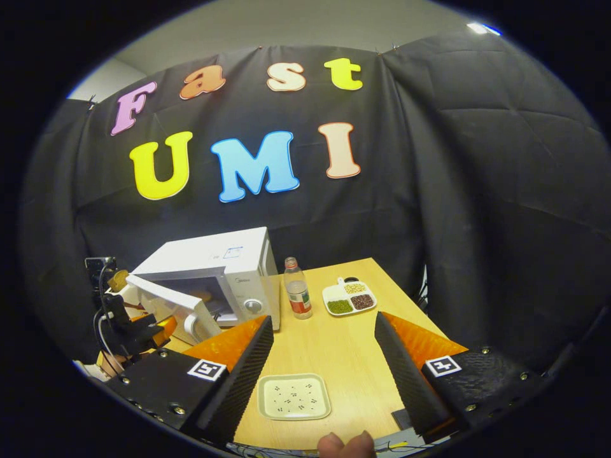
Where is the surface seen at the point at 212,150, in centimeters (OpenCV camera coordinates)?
(-37.2, -35.0, 68.5)

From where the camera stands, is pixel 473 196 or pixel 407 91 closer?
pixel 473 196

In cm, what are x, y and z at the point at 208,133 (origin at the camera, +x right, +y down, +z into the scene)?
(-39.7, -43.5, 66.4)

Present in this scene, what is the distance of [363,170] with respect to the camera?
79.6 cm

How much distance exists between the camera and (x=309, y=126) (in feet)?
2.380

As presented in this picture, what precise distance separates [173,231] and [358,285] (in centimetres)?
76.1

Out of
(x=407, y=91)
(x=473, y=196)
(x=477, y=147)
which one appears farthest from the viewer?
(x=407, y=91)

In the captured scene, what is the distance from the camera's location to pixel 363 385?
0.952 feet

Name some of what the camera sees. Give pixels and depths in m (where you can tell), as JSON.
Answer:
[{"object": "pale wooden table", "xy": [352, 362], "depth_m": 0.360}, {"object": "cream square plate", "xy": [295, 397]}, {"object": "clear bottle", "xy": [297, 288]}]

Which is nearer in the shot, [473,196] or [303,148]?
[473,196]

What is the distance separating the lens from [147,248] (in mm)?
713

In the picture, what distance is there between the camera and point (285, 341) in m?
0.455

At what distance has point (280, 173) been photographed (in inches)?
29.61

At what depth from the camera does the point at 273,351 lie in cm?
42.5

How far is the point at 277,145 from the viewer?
2.382ft

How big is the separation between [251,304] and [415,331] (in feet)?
1.365

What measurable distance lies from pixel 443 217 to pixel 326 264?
53.5cm

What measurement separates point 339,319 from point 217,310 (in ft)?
1.218
